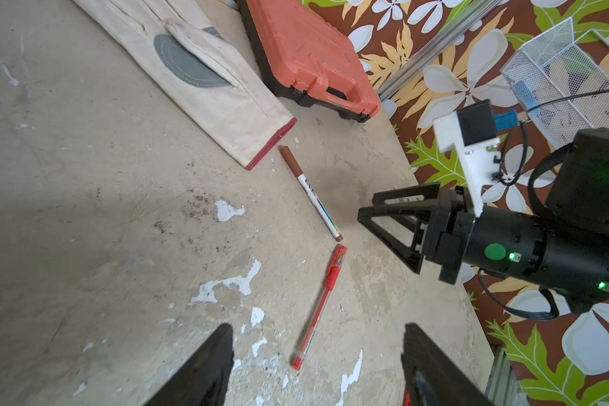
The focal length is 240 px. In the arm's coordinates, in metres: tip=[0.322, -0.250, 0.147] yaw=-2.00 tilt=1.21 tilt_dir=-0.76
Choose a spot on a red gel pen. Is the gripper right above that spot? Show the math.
Red gel pen: pixel (319, 306)
Where the gripper would land: (204, 360)
Offset right in the picture ≈ 0.109 m
Offset up in the picture ≈ 0.051 m
Picture right, in the arm's axes = (cos(yaw), sin(yaw)) = (cos(-2.00), sin(-2.00)) = (-0.416, -0.909)
Picture up, in the arm's axes = (-sin(yaw), cos(yaw)) = (0.909, -0.416)
Move = offset right × picture right + offset up × picture up = 0.109 × (-0.416, -0.909) + 0.051 × (0.909, -0.416) = (0.001, -0.120) m
Goal = tip + move = (0.322, -0.250) + (0.001, -0.120) = (0.323, -0.370) m
Length of the move = √(0.001² + (-0.120)²) = 0.120 m
Lined up (within 0.02 m)? 0.120 ≥ 0.02, so no
